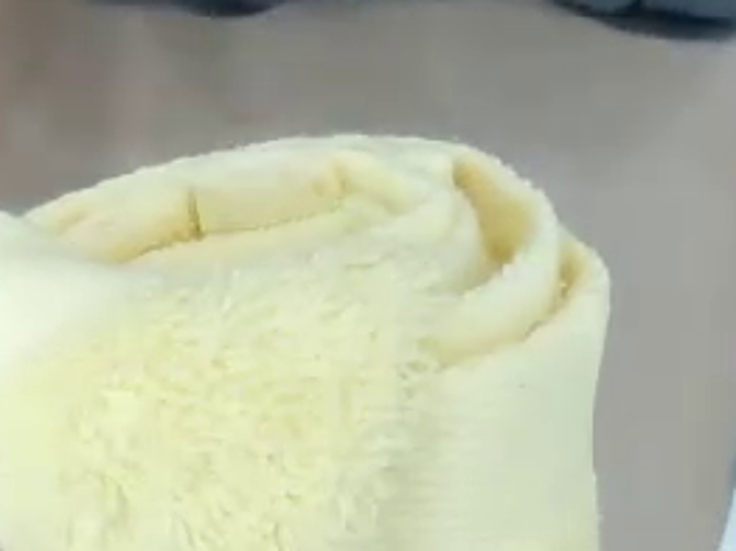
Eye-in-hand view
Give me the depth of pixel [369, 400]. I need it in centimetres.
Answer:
9.9 centimetres
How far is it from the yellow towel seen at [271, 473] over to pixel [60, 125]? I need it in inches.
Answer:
9.9 inches
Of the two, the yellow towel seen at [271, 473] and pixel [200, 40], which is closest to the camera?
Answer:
The yellow towel seen at [271, 473]
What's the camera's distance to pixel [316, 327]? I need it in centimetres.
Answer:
10.1 centimetres
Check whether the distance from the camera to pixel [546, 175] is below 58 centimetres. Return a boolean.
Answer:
True
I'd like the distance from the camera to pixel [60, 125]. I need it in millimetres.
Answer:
322 millimetres
